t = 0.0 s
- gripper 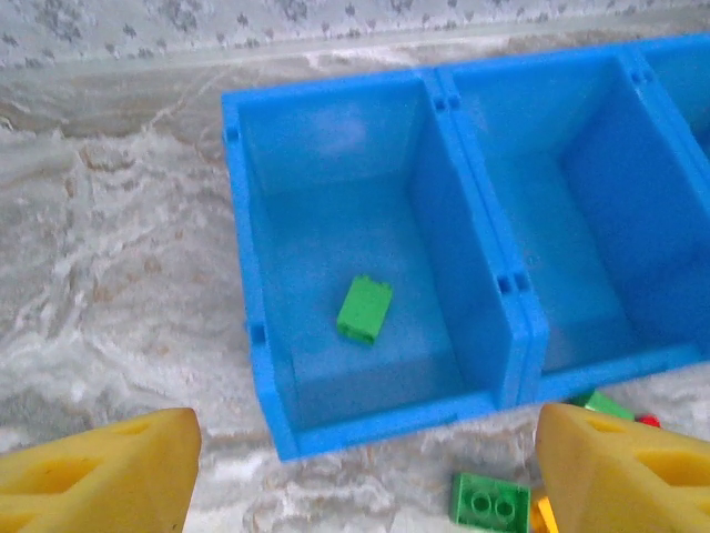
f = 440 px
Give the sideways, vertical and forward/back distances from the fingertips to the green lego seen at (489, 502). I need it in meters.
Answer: 0.084 m right, then 0.194 m down, then 0.124 m forward
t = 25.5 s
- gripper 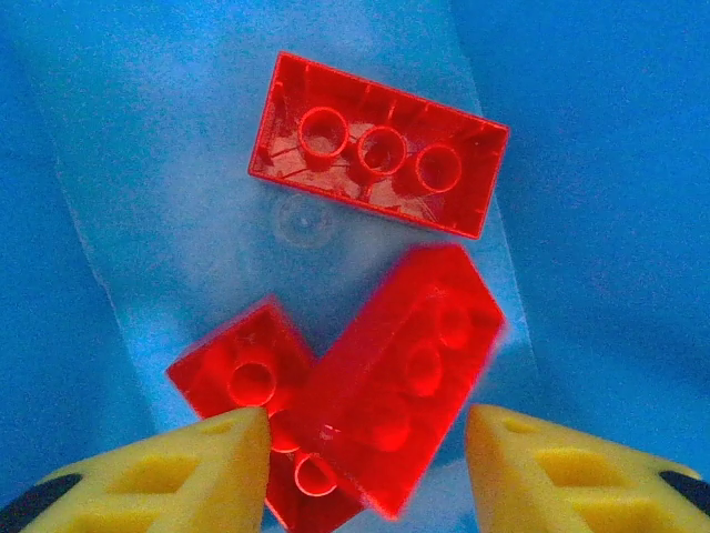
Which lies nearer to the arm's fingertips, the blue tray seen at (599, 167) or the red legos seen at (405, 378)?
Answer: the red legos
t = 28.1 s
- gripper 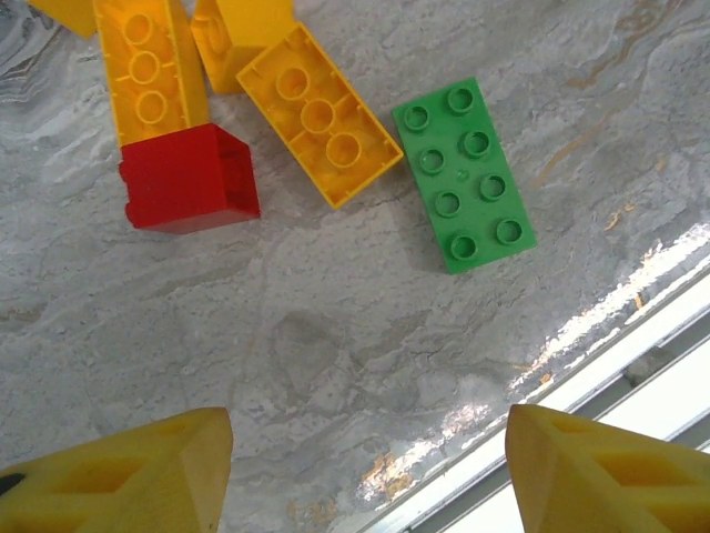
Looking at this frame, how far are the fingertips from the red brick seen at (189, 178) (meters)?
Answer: approx. 0.112 m
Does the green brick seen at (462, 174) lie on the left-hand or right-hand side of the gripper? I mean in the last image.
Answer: right
